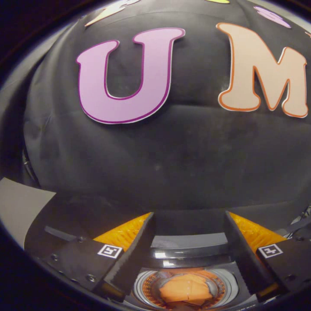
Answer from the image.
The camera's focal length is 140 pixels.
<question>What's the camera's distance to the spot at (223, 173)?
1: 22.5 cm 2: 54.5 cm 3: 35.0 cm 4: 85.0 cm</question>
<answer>3</answer>
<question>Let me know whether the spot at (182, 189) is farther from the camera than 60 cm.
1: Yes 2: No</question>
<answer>2</answer>
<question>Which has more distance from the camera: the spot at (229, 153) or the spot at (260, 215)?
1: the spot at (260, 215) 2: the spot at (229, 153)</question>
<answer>1</answer>
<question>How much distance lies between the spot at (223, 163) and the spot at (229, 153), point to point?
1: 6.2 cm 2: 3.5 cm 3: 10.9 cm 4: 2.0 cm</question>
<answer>2</answer>
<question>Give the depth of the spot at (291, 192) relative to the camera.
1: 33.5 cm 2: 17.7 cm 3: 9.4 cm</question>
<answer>1</answer>
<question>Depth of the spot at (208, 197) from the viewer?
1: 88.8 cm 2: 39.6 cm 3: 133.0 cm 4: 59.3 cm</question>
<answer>2</answer>
